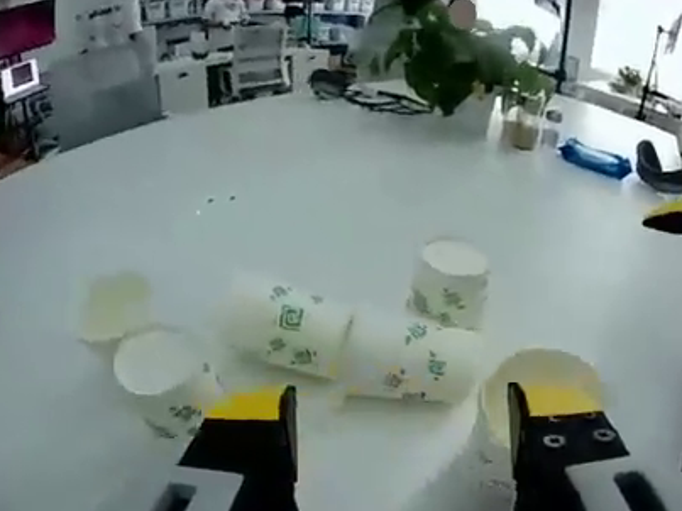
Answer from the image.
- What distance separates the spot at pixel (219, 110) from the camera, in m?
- around 0.95 meters
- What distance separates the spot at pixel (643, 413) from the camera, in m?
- around 0.20 meters
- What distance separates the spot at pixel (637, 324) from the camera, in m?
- around 0.28 meters
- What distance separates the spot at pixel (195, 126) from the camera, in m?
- around 0.83 meters
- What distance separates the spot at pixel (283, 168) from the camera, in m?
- around 0.59 meters
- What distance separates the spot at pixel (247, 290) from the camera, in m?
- around 0.25 meters
